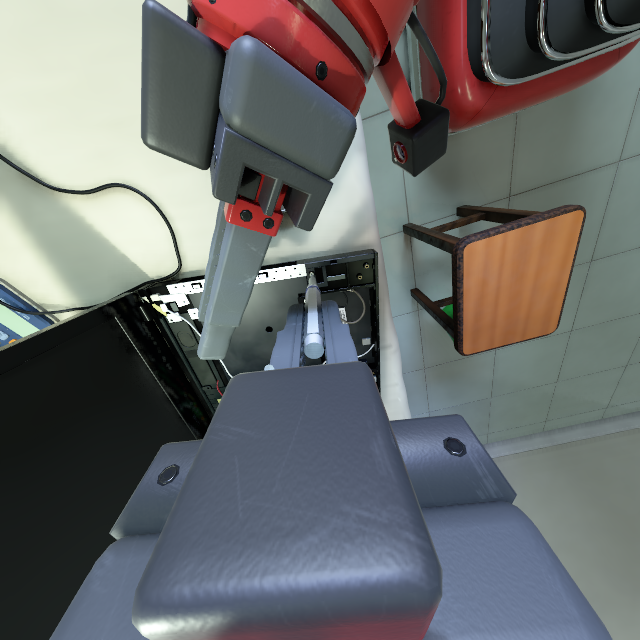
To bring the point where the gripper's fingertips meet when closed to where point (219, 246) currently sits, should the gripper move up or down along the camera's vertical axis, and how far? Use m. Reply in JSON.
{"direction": "up", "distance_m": 0.039}

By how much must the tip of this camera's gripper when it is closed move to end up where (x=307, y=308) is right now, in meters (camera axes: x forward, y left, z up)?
(-0.011, 0.004, 0.002)

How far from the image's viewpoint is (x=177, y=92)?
73 mm

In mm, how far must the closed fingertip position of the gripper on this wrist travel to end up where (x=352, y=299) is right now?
122

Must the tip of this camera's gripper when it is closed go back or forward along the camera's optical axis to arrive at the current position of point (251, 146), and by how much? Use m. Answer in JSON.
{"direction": "back", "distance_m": 0.100}

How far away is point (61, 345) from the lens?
0.188 meters

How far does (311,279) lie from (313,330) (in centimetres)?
10.0

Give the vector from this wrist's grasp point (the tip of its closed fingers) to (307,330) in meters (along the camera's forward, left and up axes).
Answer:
(-0.039, 0.002, -0.011)

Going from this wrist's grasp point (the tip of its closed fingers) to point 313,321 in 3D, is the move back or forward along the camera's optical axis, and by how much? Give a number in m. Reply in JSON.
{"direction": "back", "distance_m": 0.030}

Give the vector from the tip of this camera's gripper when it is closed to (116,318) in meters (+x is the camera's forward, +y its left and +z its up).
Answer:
(0.056, 0.194, -0.004)

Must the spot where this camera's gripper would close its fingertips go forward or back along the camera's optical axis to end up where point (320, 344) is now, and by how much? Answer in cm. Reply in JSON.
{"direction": "back", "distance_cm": 5.0}

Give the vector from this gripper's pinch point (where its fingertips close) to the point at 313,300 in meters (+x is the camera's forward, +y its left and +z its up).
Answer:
(-0.001, 0.000, 0.009)

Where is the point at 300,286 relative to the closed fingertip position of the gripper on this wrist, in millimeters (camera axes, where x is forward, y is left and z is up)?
(83, 17, 31)

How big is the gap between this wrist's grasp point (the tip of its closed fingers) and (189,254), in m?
0.172

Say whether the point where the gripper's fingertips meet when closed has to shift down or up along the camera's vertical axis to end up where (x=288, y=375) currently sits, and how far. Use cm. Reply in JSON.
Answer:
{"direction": "down", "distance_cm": 1.7}

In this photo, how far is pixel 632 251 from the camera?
105.7cm

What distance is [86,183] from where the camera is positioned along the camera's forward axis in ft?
0.703

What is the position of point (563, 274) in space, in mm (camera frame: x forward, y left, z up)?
(608, -643, 120)
